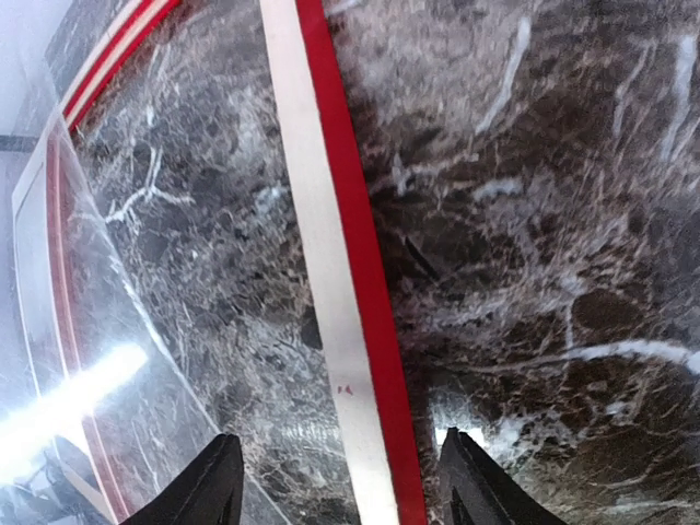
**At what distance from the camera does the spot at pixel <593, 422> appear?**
0.087 meters

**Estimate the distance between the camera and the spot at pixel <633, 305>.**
0.081 meters

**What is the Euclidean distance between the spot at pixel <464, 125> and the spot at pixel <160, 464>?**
0.280 meters

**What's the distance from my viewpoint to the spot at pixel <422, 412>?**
0.117 meters

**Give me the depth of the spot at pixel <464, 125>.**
0.104 meters

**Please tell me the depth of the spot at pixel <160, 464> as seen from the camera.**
0.224 meters

